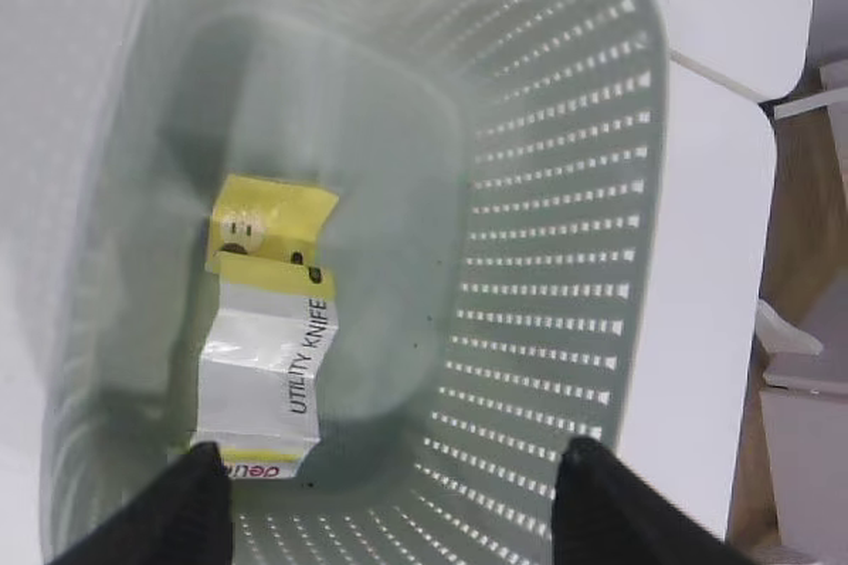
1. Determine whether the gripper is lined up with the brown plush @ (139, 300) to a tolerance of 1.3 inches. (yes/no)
No brown plush in view, so I can't say.
